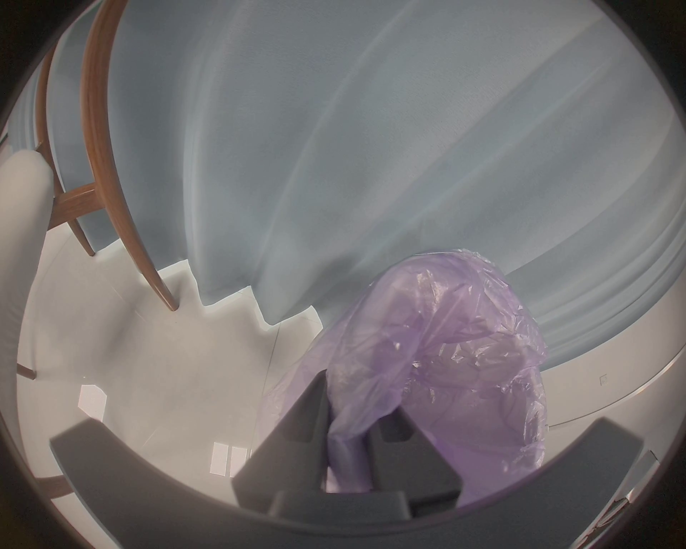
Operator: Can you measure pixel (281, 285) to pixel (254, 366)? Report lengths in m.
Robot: 0.271 meters.
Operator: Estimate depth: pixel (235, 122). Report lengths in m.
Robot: 0.126 meters.
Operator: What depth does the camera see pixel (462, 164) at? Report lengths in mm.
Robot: 199 millimeters.
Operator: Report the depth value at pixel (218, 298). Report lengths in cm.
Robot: 42.4 centimeters.
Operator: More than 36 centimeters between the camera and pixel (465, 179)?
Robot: No.
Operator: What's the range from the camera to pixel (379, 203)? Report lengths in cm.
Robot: 17.6 centimeters.
